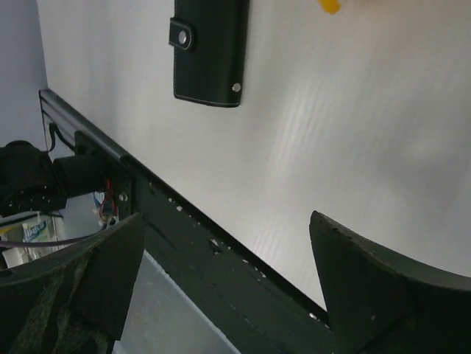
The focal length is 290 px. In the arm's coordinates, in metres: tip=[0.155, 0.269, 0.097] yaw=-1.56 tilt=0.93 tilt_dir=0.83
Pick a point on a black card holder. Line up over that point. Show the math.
Black card holder: at (208, 29)
Spot straight below the gripper: (313, 183)
Gap right in the picture ≈ -0.088 m
Gap up in the picture ≈ 0.110 m
Picture right, in the arm's axes = (cos(yaw), sin(yaw)) = (cos(-1.56), sin(-1.56)) = (0.011, -1.000)
Picture up, in the arm's axes = (-sin(yaw), cos(yaw)) = (1.000, 0.011)
Move = gap right · picture right + gap up · picture up = -0.088 · (0.011, -1.000) + 0.110 · (1.000, 0.011) = (0.109, 0.089) m
Target = tip + move = (0.155, 0.269) + (0.109, 0.089) = (0.264, 0.358) m
Length of the move = √(0.109² + 0.089²) = 0.141 m
Already lined up (within 0.02 m)? 0.141 ≥ 0.02, so no
